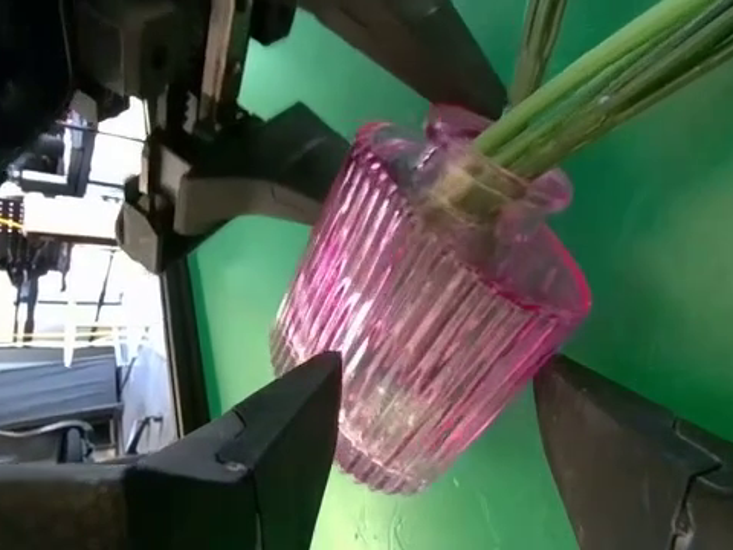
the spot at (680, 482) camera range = 58 mm.
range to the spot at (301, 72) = 246 mm.
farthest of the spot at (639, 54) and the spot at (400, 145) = The spot at (400, 145).
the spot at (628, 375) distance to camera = 103 mm.
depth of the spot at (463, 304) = 88 mm.
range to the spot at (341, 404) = 103 mm.
